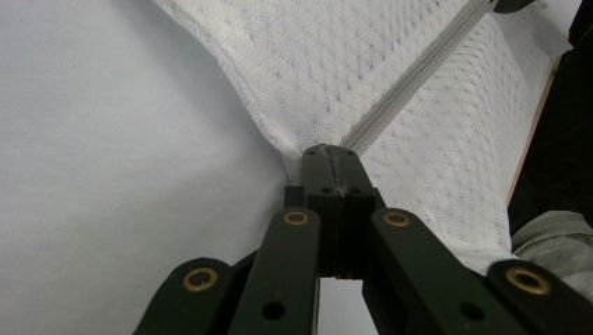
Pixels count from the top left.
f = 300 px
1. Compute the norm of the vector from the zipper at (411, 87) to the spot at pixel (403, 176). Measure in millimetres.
Around 54 millimetres.
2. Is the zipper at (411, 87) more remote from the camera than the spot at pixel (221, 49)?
Yes.
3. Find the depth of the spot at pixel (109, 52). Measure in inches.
Around 3.5 inches.
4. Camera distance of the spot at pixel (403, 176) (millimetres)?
Around 128 millimetres.
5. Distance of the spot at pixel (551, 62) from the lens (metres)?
Around 0.264 metres.
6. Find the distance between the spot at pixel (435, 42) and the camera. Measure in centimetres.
Around 17.3 centimetres.
